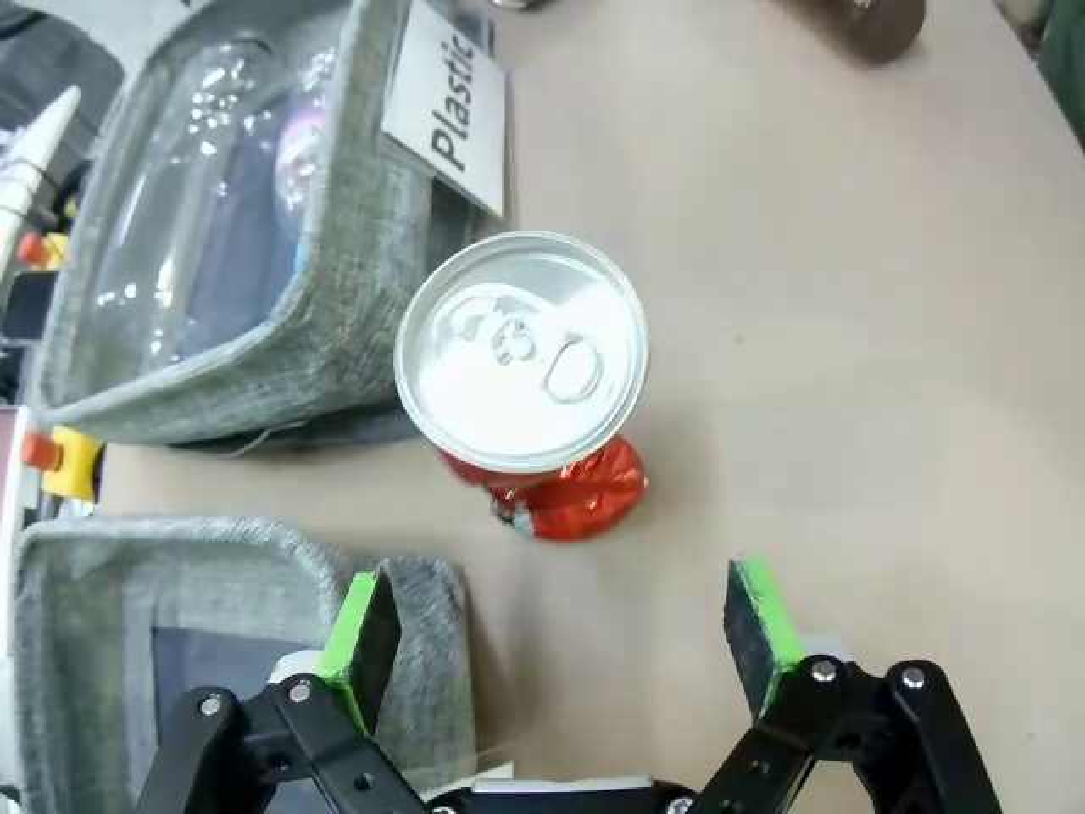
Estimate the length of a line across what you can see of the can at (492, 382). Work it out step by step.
Physical size ≈ 5.0 cm
Opposite edges: (408, 414), (645, 325)
Size in the image = sqrt((645 - 408)^2 + (414 - 325)^2) = 253 px
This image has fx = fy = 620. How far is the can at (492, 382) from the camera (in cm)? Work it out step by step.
Depth = focal length * physical size / size in the image = 620 * 5.0 / 253 = 12.3 cm
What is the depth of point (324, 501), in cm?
27.0
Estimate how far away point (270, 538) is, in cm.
16.7
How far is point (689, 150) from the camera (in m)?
0.266
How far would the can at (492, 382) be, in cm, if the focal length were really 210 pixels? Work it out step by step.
Depth = focal length * physical size / size in the image = 210 * 5.0 / 253 = 4.2 cm
